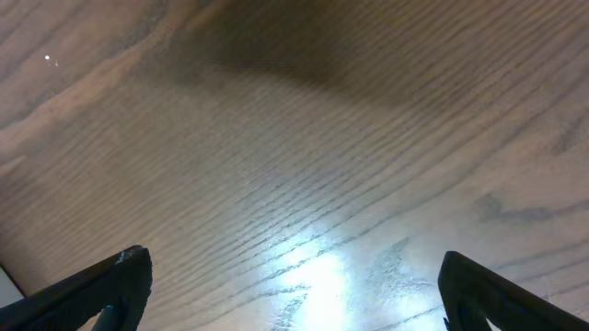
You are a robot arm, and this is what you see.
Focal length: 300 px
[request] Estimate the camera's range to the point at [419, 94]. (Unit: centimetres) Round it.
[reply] About 17 centimetres.
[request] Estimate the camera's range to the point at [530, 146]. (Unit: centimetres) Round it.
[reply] About 18 centimetres.
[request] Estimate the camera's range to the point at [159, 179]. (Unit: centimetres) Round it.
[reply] About 20 centimetres.
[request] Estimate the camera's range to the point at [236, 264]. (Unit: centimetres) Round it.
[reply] About 20 centimetres.
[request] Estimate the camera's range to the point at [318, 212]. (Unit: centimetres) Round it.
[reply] About 19 centimetres.
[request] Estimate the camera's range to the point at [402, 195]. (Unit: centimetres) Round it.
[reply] About 19 centimetres.
